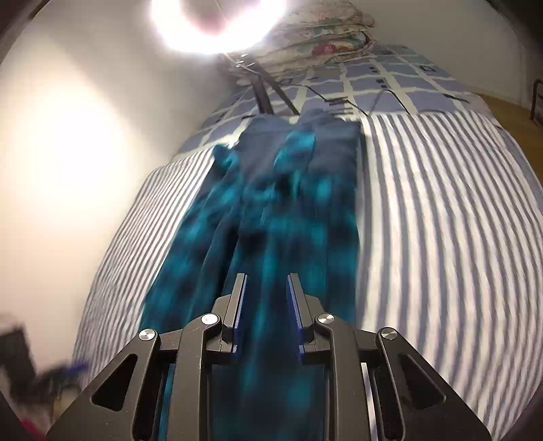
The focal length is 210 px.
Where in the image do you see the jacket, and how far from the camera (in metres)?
(271, 221), 0.231 metres

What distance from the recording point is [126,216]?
497 mm

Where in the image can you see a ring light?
(217, 20)

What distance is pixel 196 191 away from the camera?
1.344 feet

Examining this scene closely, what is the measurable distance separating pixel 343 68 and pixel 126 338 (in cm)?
96.6

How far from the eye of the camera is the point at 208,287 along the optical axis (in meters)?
0.224

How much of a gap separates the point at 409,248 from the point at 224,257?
0.685ft

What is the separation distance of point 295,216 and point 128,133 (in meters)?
0.627

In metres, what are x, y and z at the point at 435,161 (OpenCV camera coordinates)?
(0.253, -0.093, 0.228)

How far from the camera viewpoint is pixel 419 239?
0.616ft

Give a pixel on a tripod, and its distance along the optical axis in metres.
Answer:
[261,91], 0.381 metres

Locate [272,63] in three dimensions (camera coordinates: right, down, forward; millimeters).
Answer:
(30, -702, 725)

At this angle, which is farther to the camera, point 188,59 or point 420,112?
point 188,59

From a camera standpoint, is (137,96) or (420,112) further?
(137,96)

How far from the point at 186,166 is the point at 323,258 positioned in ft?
1.417

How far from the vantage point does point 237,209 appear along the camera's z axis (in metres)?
0.269

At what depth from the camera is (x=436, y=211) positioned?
194 millimetres

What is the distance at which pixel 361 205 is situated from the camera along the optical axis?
24.2 centimetres

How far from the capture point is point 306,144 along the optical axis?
0.271 metres
